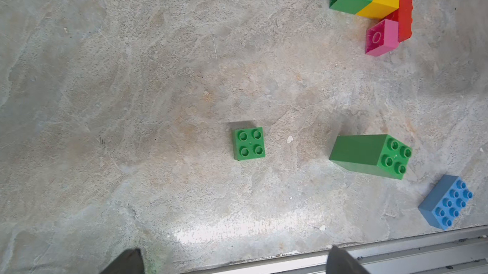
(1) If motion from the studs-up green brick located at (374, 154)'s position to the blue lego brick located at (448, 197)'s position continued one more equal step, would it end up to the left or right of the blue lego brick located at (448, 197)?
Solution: right
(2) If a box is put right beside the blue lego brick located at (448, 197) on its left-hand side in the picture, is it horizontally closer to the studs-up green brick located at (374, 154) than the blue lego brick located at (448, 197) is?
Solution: yes
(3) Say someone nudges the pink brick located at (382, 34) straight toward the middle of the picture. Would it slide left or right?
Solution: left
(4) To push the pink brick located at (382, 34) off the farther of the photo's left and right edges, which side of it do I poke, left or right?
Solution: right
